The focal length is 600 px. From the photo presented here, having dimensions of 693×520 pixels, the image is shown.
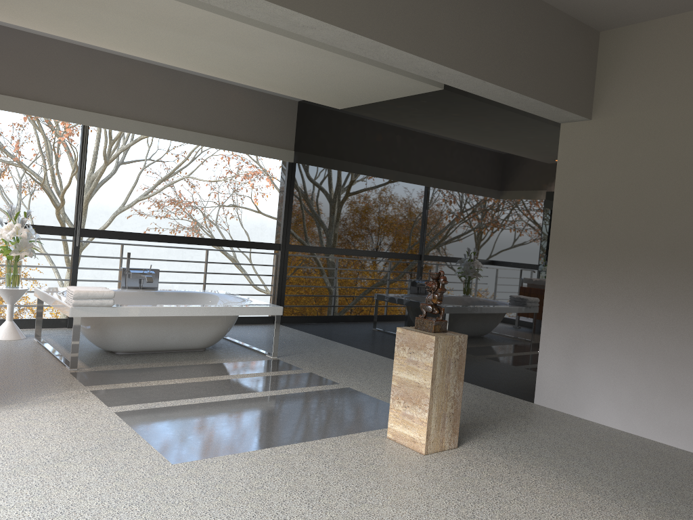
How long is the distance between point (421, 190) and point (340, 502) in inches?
153

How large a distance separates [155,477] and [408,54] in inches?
104

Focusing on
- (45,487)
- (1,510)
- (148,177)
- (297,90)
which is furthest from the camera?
(148,177)

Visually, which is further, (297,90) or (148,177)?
(148,177)

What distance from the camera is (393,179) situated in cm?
646

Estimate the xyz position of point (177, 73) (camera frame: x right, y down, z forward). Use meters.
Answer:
(-1.96, -2.10, 6.98)

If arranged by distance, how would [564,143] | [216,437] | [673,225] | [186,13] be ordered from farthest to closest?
[564,143] → [186,13] → [673,225] → [216,437]

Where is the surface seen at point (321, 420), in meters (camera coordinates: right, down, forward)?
(-0.16, 1.11, 3.98)

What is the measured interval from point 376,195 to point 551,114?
2431 millimetres

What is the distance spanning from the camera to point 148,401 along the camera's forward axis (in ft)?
13.4

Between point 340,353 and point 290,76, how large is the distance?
2901 millimetres

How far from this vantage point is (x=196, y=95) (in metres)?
7.14

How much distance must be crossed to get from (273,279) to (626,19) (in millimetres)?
8804

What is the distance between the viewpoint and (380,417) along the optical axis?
4177 millimetres

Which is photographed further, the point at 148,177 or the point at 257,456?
the point at 148,177

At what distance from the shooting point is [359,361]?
19.8 feet

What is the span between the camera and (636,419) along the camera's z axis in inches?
169

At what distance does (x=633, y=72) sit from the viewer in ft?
14.6

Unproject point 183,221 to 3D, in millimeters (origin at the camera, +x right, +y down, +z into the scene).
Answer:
(-2403, -484, 8822)

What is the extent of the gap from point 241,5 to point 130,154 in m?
5.97

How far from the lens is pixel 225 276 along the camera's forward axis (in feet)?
30.6

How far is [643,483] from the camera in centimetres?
335

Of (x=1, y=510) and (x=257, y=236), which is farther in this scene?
(x=257, y=236)
